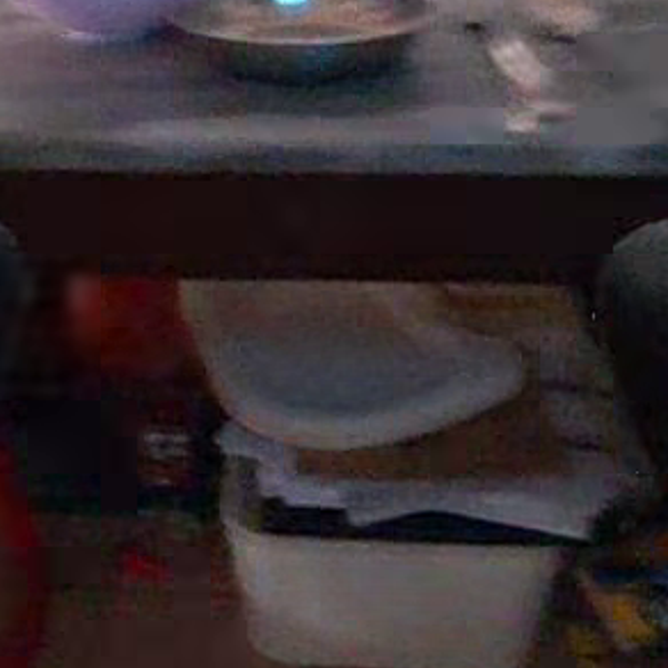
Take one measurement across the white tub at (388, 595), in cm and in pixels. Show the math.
Physical size ≈ 28.0 cm
Edges: (233, 555), (536, 634)
Size in pixels = √((536 − 233)² + (634 − 555)²) = 313 px
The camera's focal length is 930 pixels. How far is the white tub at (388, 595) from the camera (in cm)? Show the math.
Distance = focal length × physical size ÷ size in pixels = 930 × 28.0 ÷ 313 = 83.2 cm
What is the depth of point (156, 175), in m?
0.391
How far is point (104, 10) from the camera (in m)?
0.463
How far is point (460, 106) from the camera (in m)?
0.409
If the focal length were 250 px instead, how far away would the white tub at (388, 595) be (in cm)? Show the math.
Distance = focal length × physical size ÷ size in pixels = 250 × 28.0 ÷ 313 = 22.4 cm
